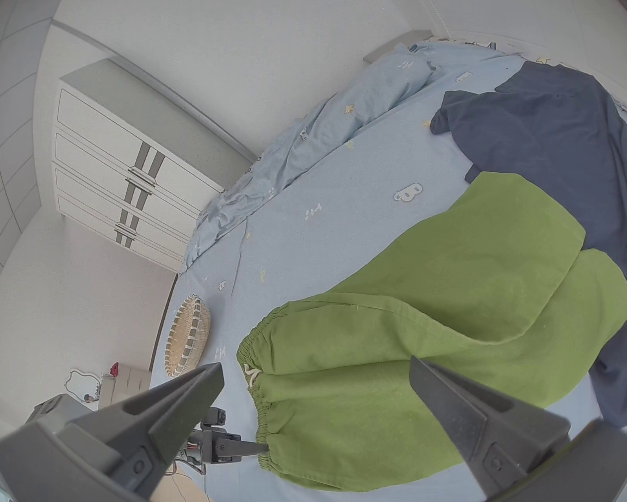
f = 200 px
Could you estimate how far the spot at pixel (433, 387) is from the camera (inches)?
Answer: ~2.5in
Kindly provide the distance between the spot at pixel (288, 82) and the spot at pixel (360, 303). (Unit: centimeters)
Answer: ~159.0cm
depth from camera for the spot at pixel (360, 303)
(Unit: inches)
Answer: ~9.0in
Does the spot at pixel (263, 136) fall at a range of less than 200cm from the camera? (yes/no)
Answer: yes
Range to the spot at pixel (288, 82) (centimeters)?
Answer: ~119.3cm
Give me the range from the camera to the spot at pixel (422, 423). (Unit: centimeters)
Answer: ~15.2cm
